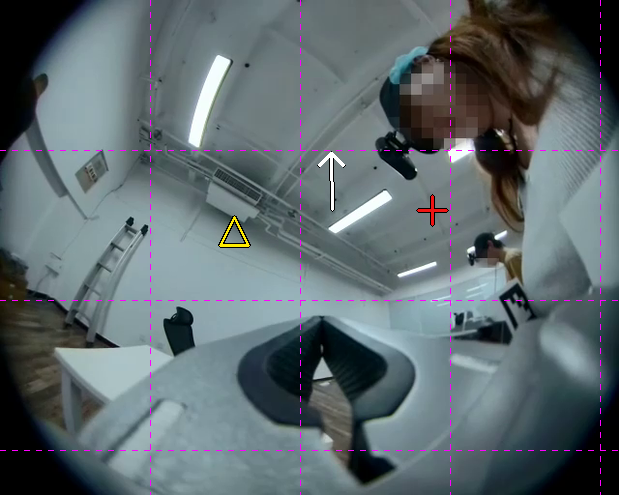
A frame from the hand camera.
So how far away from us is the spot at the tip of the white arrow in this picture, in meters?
It's about 2.18 m away.
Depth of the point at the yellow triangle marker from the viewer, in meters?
Estimated at 2.65 m.
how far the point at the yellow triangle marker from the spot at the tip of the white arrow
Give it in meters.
Estimated: 2.30 m.
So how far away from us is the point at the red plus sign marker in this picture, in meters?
2.95 m or so.
